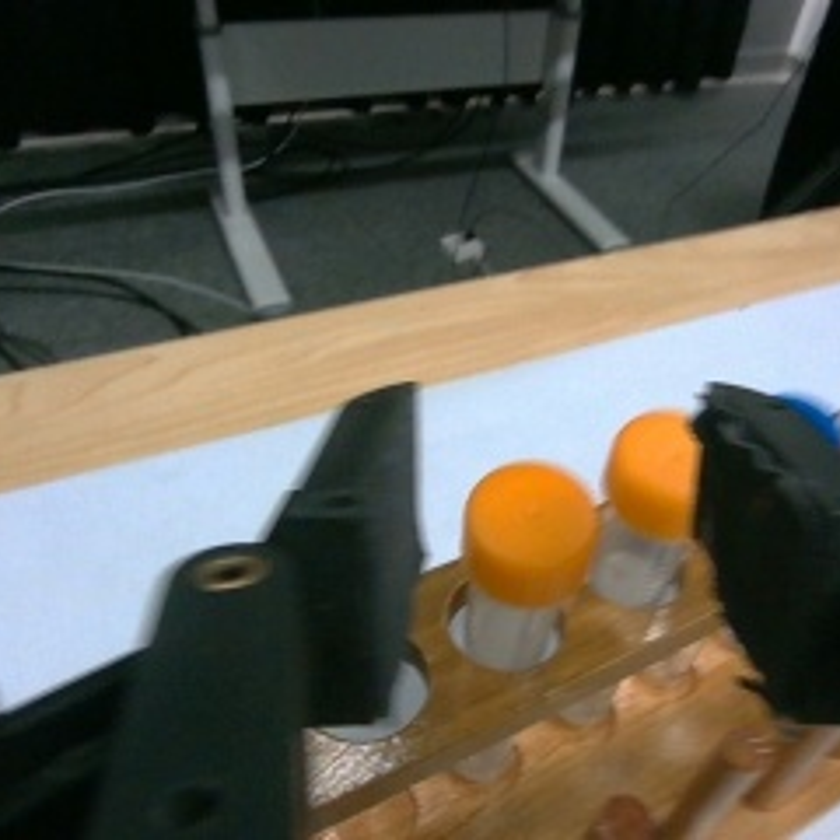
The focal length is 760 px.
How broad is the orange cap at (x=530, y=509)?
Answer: About 20 millimeters
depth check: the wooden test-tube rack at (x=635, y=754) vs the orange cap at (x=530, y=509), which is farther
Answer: The wooden test-tube rack
